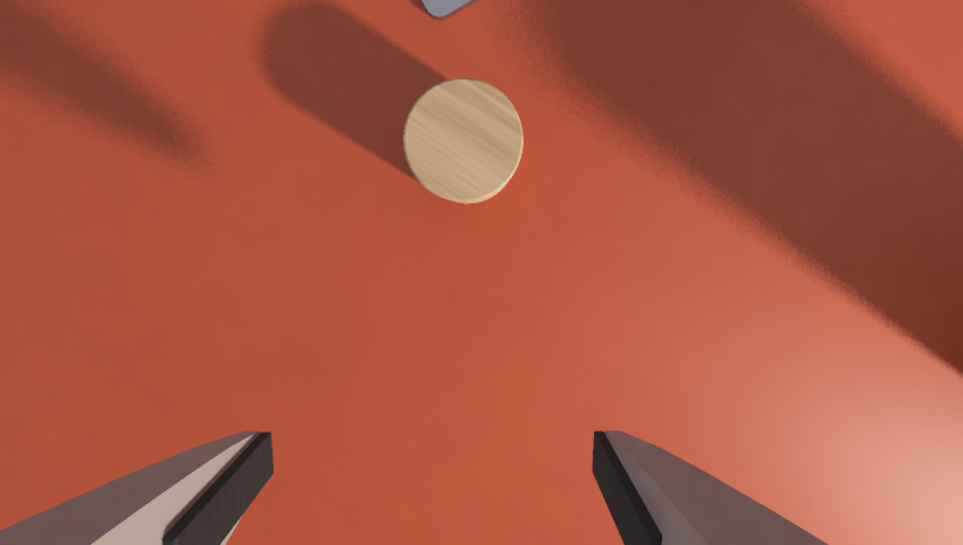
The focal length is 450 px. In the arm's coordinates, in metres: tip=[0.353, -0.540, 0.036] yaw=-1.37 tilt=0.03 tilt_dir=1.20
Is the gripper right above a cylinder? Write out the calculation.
Cylinder: pixel (463, 140)
Spot straight below the gripper: (455, 354)
Offset right in the picture ≈ 0.006 m
Offset up in the picture ≈ 0.083 m
Picture right, in the arm's axes = (cos(yaw), sin(yaw)) = (cos(-1.37), sin(-1.37)) = (0.199, -0.980)
Picture up, in the arm's axes = (-sin(yaw), cos(yaw)) = (0.980, 0.199)
Move = offset right × picture right + offset up × picture up = 0.006 × (0.199, -0.980) + 0.083 × (0.980, 0.199) = (0.083, 0.011) m
New position = tip + move = (0.353, -0.540) + (0.083, 0.011) = (0.436, -0.529) m
Length of the move = √(0.083² + 0.011²) = 0.084 m
Lined up (within 0.02 m)? 0.084 ≥ 0.02, so no
